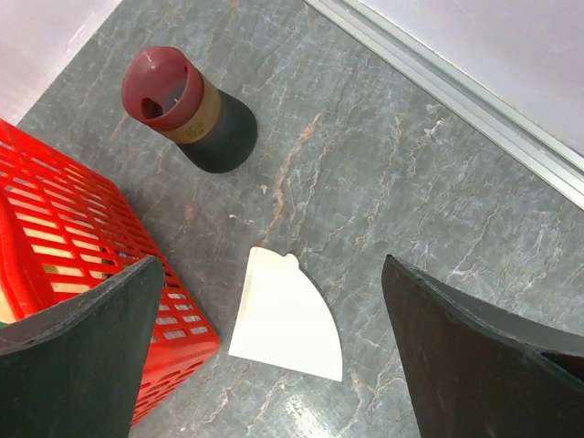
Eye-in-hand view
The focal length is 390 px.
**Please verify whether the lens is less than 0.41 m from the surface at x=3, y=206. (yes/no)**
Yes.

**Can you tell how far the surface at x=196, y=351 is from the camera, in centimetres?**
The surface at x=196, y=351 sits about 35.3 cm away.

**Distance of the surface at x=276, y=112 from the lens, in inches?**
17.6 in.

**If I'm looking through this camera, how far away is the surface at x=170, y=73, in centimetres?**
It's about 35.8 cm away.

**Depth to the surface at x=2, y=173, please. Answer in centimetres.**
It's roughly 29.7 cm from the lens.

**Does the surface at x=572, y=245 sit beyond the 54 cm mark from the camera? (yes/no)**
No.

